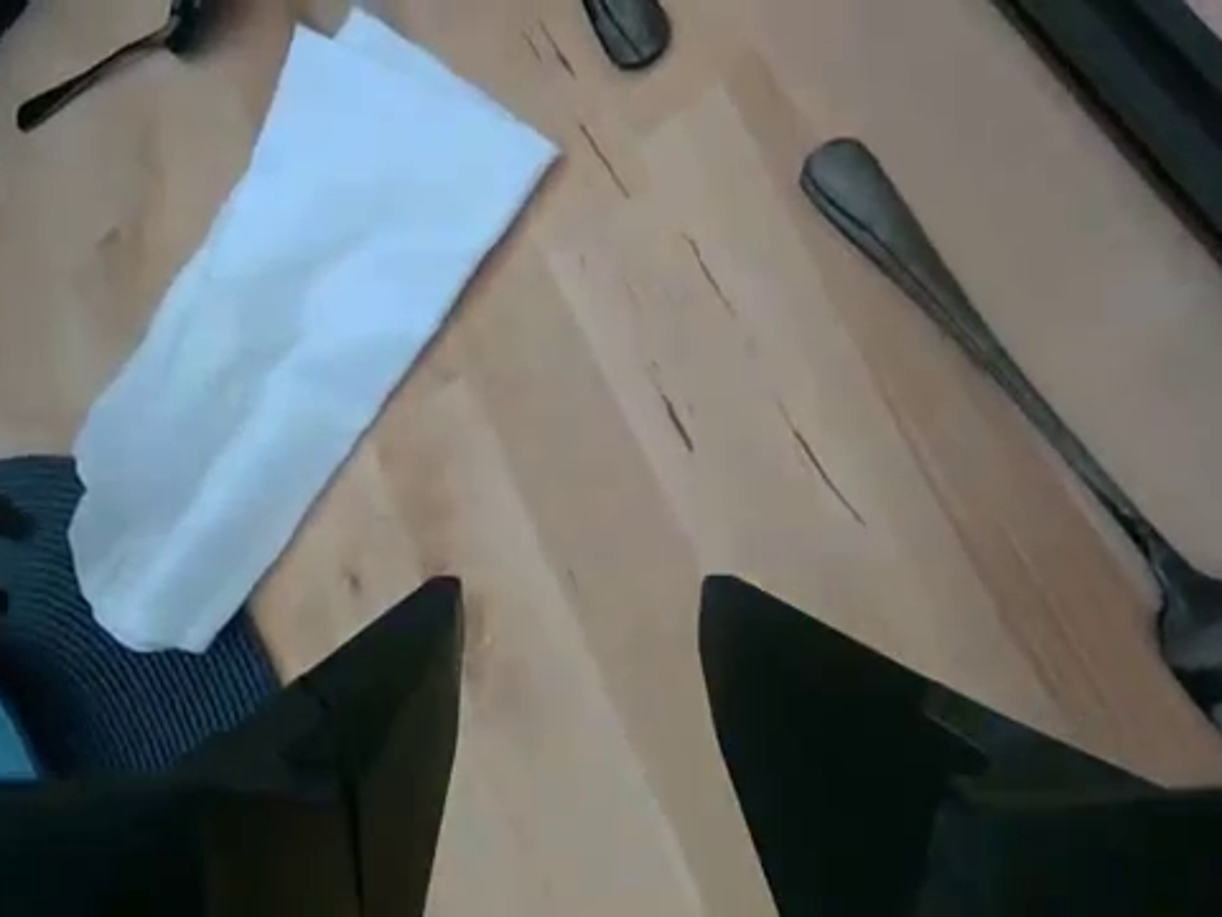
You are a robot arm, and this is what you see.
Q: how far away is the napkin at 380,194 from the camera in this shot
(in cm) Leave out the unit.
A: 30.6
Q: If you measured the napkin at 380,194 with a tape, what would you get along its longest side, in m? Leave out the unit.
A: 0.243
